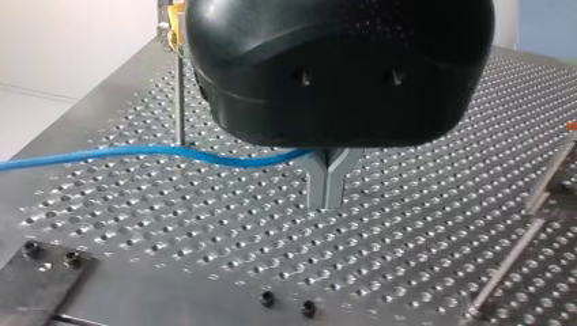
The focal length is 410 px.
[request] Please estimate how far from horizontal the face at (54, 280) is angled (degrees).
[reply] 2°.
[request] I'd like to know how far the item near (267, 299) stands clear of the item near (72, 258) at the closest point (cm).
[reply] 13.1 centimeters.
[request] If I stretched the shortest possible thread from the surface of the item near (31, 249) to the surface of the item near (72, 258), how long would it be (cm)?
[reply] 1.9 centimeters.
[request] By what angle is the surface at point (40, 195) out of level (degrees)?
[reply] 0°.
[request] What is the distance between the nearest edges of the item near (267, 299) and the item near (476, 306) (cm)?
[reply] 15.0 centimeters.
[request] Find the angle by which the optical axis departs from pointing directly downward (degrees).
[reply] 53°.
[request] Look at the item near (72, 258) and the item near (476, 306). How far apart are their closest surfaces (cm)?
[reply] 29.0 centimeters.
